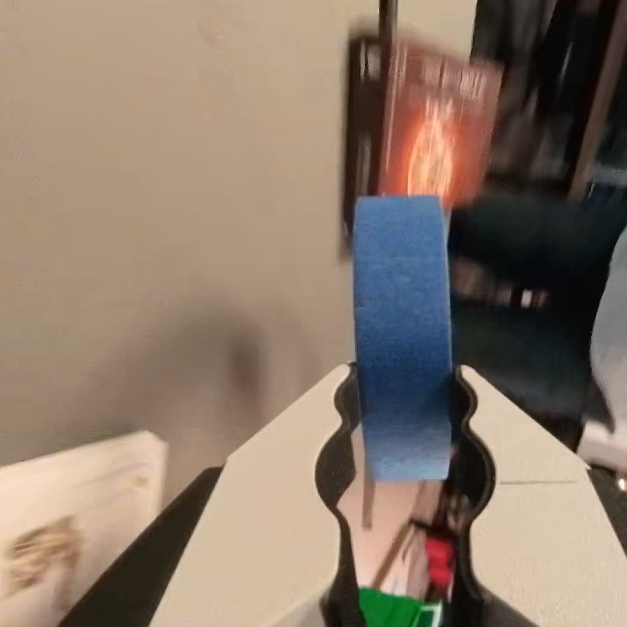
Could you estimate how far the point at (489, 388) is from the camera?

Depth: 11.3cm.

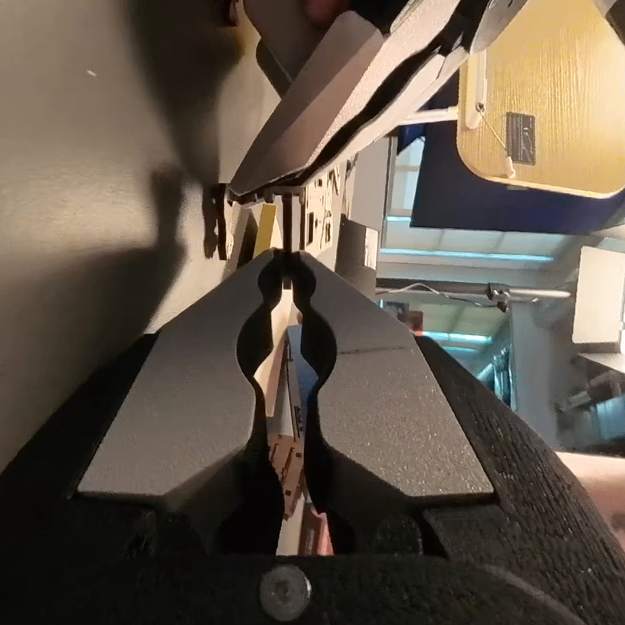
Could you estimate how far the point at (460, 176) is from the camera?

Depth: 206.8cm.

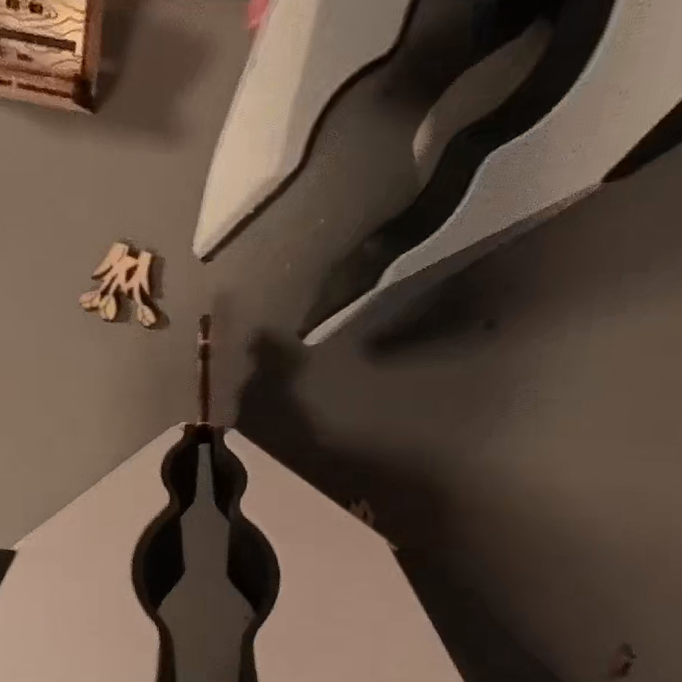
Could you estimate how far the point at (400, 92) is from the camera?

Depth: 19.8cm.

